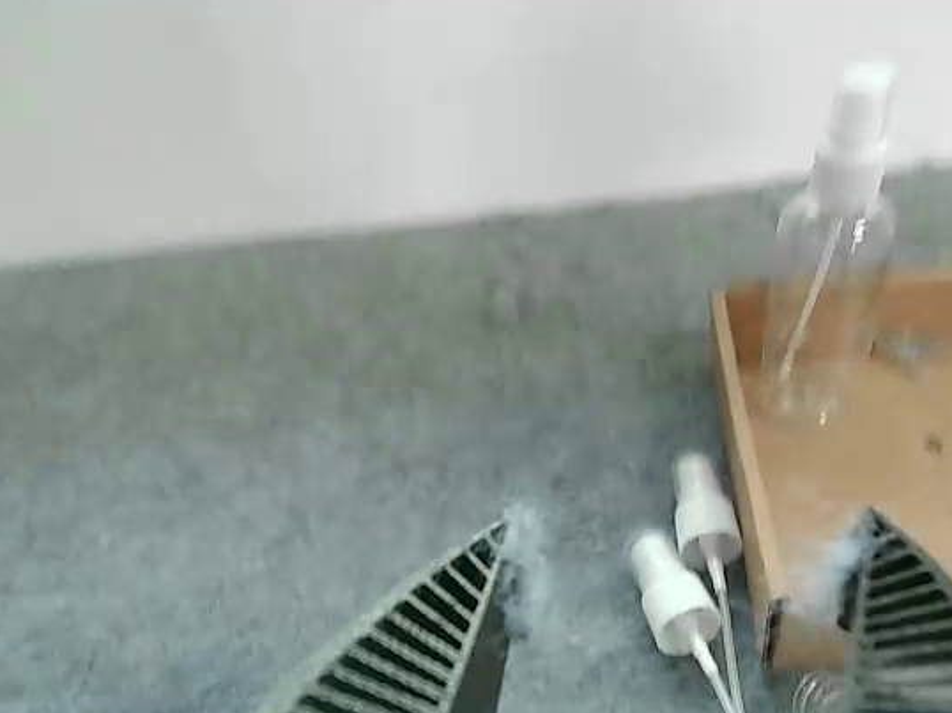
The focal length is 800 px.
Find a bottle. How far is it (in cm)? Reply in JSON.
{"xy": [837, 225], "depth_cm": 27.4}
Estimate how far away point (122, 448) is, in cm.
36.0
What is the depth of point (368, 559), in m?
0.31
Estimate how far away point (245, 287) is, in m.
0.44
